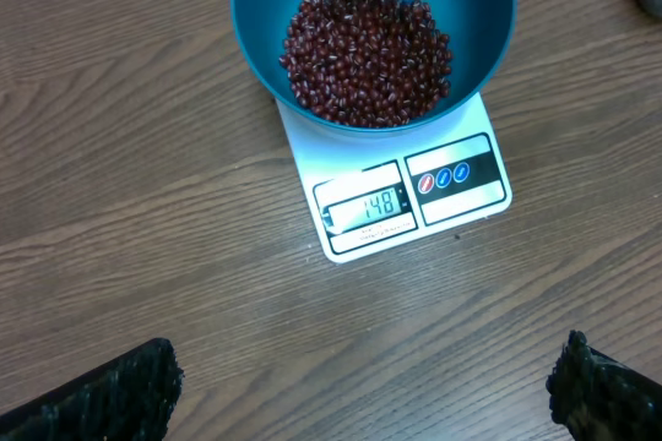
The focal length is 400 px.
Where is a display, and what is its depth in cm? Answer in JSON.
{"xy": [374, 207], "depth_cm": 30.3}
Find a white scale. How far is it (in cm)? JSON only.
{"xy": [399, 185], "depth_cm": 30.3}
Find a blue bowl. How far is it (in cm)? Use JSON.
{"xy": [477, 20], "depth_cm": 27.3}
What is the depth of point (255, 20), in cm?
24.9
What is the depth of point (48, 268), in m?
0.311
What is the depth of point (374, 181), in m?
0.303
